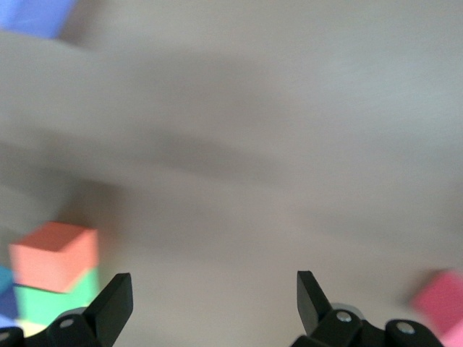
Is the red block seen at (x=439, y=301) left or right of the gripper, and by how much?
24 centimetres right
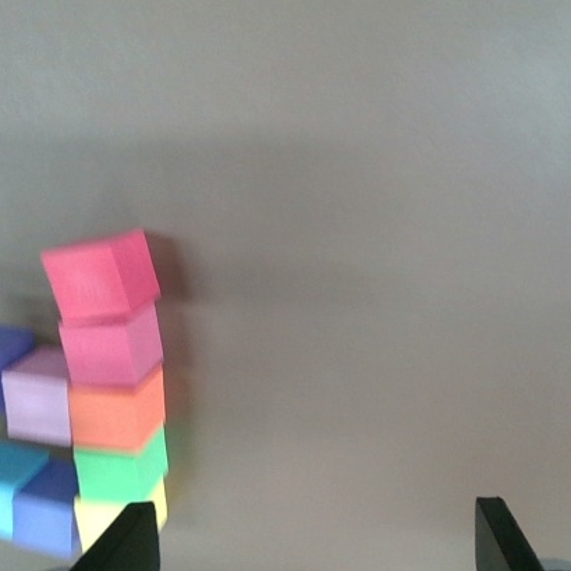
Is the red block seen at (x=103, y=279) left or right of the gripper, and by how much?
18 centimetres left
